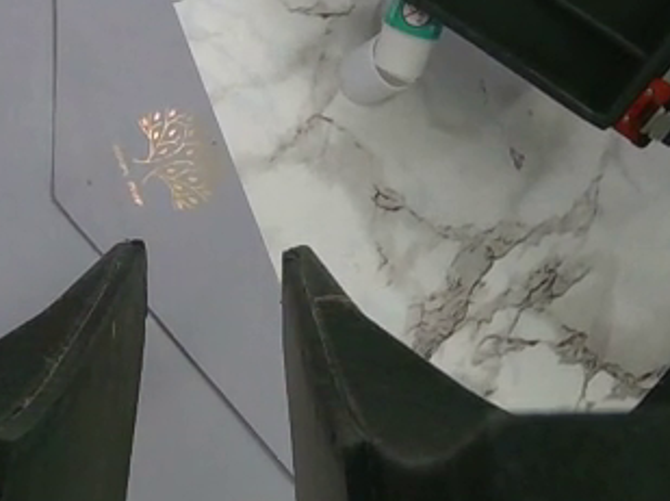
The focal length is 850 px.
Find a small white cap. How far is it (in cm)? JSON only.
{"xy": [365, 83], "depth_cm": 28.9}
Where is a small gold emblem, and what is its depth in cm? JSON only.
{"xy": [178, 159], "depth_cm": 25.7}
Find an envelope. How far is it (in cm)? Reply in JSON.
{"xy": [5, 94], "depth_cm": 23.6}
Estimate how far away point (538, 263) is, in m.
0.324
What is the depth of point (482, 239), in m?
0.312
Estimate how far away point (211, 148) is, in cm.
26.4
